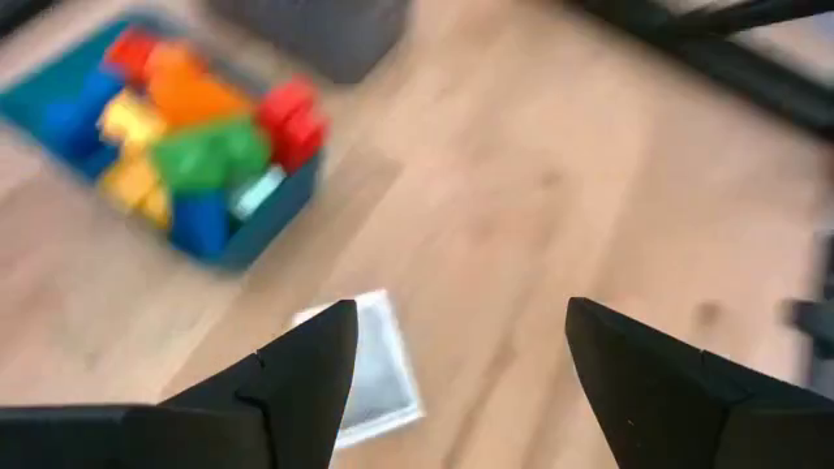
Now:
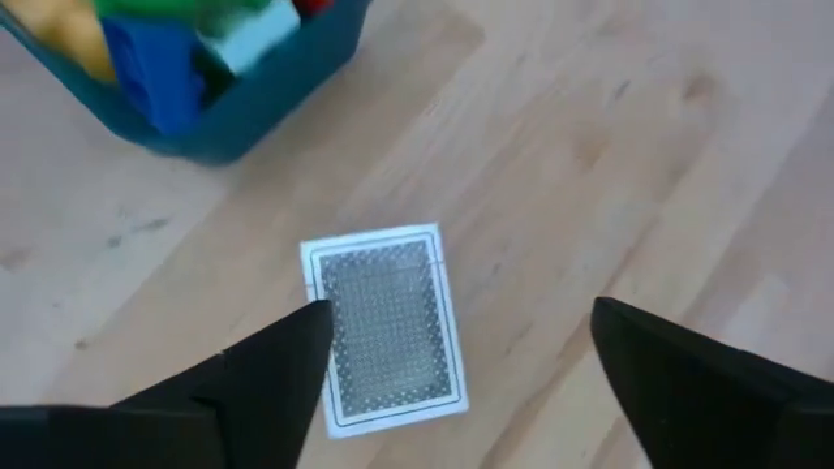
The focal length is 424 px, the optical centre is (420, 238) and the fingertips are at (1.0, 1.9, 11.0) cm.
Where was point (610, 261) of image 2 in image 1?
[508, 306]
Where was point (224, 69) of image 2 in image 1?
[238, 219]
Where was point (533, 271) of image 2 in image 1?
[458, 317]
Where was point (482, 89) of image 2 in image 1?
[404, 203]
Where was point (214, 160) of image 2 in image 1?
[232, 272]
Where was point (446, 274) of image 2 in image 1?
[397, 325]
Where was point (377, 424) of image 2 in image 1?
[358, 435]
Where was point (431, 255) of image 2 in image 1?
[383, 315]
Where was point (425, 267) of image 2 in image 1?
[380, 323]
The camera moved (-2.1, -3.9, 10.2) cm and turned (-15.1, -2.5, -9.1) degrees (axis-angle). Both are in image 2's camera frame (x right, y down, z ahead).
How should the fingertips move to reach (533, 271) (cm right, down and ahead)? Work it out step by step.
Same point in image 1: (458, 317)
Lens distortion: small
Corrected for the turn = (458, 317) rotated by (15.1, 2.5, 9.1) degrees = (472, 211)
Parallax in x = 472 - 533 = -61 px
Pixels from centre = 472 - 420 = 52 px
Depth = (focal length * move right - pixels from centre * move ahead) / parallax = (424 * (-2.1) - 52 * 10.2) / (-61) = (-890.4 - 530.4) / (-61) = -1420.8 / (-61) = 23.3 cm
Right of the camera = (x - centre x) * depth / focal length = (533 - 420) * 23.3 / 424 = 6.2 cm
Down from the camera = (y - centre y) * depth / focal length = (271 - 238) * 23.3 / 424 = 1.8 cm
From the fingertips = (right, down, depth) - fingertips = (6.2, 1.8, 23.3) - (1.0, 1.9, 11.0) = (5.2, -0.1, 12.3) cm
Between the fingers? no
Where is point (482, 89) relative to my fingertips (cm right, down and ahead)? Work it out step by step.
Same point in image 1: (404, 203)
Lens distortion: small
Corrected for the turn = (404, 203) rotated by (15.1, 2.5, 9.1) degrees = (437, 85)
Parallax in x = 437 - 482 = -45 px
Pixels from centre = 437 - 420 = 17 px
Depth = (focal length * move right - pixels from centre * move ahead) / parallax = (424 * (-2.1) - 17 * 10.2) / (-45) = (-890.4 - 173.4) / (-45) = -1063.8 / (-45) = 23.6 cm
Right of the camera = (x - centre x) * depth / focal length = (482 - 420) * 23.6 / 424 = 3.5 cm
Down from the camera = (y - centre y) * depth / focal length = (89 - 238) * 23.6 / 424 = -8.3 cm
From the fingertips = (right, down, depth) - fingertips = (3.5, -8.3, 23.6) - (1.0, 1.9, 11.0) = (2.5, -10.2, 12.6) cm
Between the fingers? no
